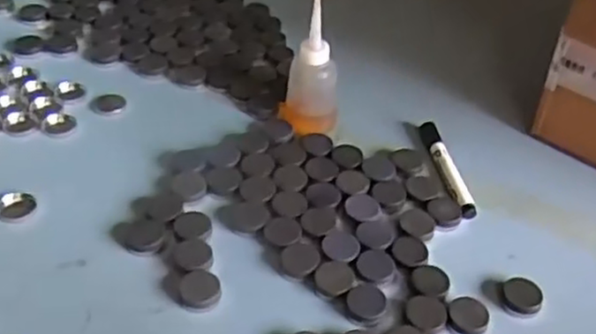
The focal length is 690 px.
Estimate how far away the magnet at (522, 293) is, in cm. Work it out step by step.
Edge pixels: (500, 296), (543, 296)
Real span ≈ 3.6 cm
Span in the image = 543 - 500 = 43 px
Depth = focal length * real span / span in the image = 690 * 3.6 / 43 = 57.8 cm
